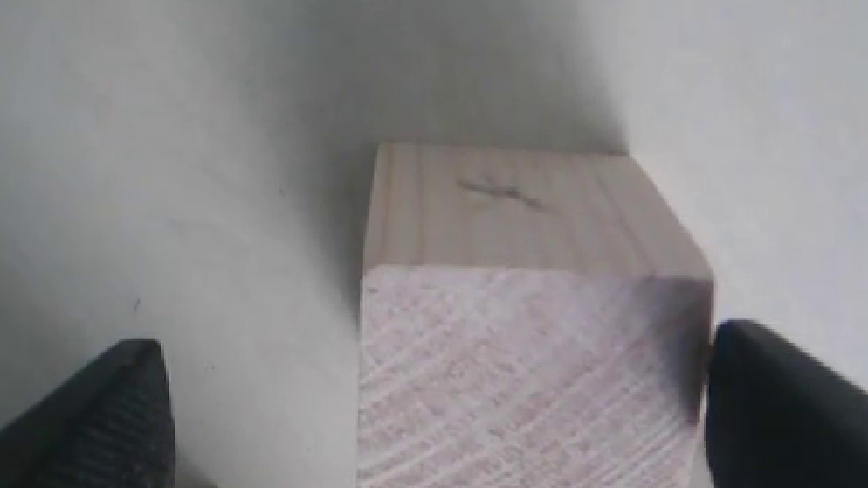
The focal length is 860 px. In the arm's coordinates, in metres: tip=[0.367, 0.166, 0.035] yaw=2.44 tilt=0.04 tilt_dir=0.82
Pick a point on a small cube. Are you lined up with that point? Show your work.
Small cube: at (531, 362)
Spot straight below the gripper: (434, 388)
Gap right in the picture ≈ 0.014 m
Gap up in the picture ≈ 0.004 m
Picture right, in the arm's axes = (cos(yaw), sin(yaw)) = (cos(2.44), sin(2.44)) = (-0.764, 0.645)
Picture up, in the arm's axes = (-sin(yaw), cos(yaw)) = (-0.645, -0.764)
Move = gap right × picture right + gap up × picture up = 0.014 × (-0.764, 0.645) + 0.004 × (-0.645, -0.764) = (-0.013, 0.006) m
Target = tip + move = (0.367, 0.166) + (-0.013, 0.006) = (0.354, 0.172) m
Distance to move = √((-0.013)² + 0.006²) = 0.014 m
Lined up (within 0.02 m)? 0.014 < 0.02, so yes
